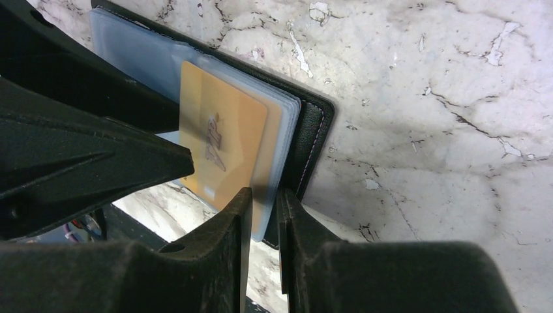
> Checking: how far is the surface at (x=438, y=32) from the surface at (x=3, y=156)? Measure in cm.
15.3 cm
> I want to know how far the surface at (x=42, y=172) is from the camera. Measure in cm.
10.9 cm
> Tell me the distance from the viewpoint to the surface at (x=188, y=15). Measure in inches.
5.4 in
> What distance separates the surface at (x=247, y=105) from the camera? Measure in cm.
12.9 cm
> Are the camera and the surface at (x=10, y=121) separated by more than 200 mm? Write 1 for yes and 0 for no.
0
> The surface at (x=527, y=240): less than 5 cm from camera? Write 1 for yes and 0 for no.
0
